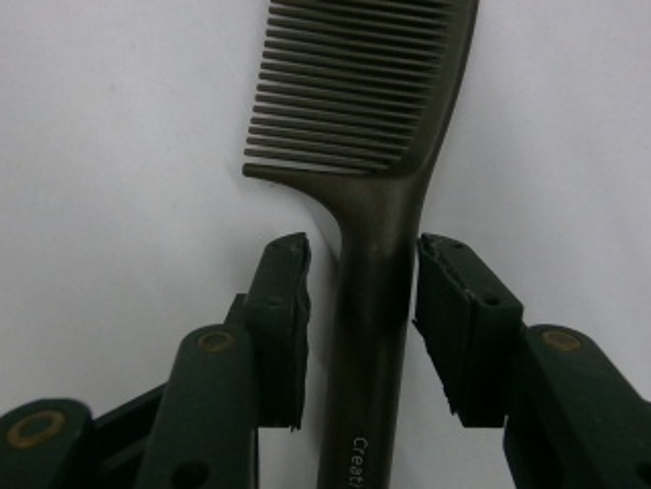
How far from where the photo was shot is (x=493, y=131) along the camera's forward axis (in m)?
0.121

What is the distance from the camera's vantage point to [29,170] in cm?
10.8

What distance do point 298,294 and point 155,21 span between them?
79 mm

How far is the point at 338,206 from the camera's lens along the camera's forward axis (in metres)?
0.093

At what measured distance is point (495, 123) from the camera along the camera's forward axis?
0.121 m

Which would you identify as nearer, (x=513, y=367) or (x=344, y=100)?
(x=513, y=367)

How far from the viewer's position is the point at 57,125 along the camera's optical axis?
0.353 feet

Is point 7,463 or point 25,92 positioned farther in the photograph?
point 25,92

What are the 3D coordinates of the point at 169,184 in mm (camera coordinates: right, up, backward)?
(-40, 15, -112)

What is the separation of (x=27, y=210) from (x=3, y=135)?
19 millimetres

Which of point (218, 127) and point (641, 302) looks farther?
point (641, 302)

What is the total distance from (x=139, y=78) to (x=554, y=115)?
11.1cm

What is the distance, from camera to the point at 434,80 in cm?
10.8

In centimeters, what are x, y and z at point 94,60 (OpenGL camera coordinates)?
(-5.6, 4.5, -10.7)

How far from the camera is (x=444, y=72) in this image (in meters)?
0.106

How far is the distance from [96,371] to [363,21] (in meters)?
0.107

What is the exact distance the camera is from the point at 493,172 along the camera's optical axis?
0.402 ft

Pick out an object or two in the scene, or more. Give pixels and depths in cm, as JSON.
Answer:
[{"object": "comb", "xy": [375, 153], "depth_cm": 9.2}]
